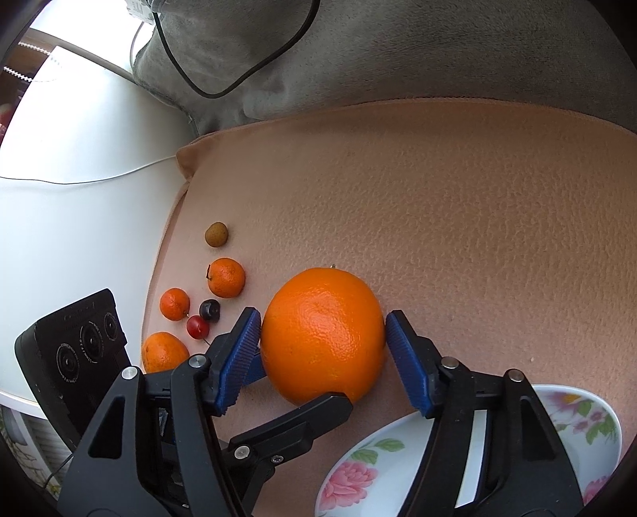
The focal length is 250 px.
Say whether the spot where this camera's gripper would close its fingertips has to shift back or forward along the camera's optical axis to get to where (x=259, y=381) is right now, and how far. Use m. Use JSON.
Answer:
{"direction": "forward", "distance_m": 0.046}

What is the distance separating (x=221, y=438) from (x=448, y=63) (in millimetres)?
349

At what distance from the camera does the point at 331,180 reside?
18.5cm

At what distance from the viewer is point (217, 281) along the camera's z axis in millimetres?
202

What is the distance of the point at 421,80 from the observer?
0.114 metres

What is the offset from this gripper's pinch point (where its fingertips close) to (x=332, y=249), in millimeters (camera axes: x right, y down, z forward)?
(7, -37, 40)

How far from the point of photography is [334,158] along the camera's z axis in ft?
0.618

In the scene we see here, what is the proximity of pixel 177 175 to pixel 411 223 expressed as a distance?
0.378 m

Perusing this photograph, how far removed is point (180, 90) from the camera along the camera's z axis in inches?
9.37

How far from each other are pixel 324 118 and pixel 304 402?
0.707ft

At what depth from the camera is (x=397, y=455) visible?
0.089 metres

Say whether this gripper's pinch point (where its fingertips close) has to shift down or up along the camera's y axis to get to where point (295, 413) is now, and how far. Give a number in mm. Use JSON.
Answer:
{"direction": "down", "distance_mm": 29}

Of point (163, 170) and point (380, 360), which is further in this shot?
point (163, 170)

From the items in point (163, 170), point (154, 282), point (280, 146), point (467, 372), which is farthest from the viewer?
point (154, 282)

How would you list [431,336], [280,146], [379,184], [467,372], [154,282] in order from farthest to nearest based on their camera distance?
[154,282] → [280,146] → [379,184] → [431,336] → [467,372]

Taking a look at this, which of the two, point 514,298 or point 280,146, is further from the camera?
point 280,146

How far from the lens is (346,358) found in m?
0.093

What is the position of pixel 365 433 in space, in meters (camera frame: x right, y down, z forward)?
(0.027, 0.113, 0.119)

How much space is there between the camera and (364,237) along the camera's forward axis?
15.8 cm

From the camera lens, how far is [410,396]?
74 mm

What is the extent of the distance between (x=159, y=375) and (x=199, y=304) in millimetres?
206

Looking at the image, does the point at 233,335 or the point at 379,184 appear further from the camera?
the point at 379,184

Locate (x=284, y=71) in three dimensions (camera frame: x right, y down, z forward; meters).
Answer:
(-0.030, -0.146, 0.159)

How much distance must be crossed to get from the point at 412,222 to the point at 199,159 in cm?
33.7

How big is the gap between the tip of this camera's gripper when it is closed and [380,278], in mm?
43

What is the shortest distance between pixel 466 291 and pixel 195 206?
34.4cm

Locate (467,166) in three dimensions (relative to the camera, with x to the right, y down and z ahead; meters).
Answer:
(0.090, -0.052, 0.125)
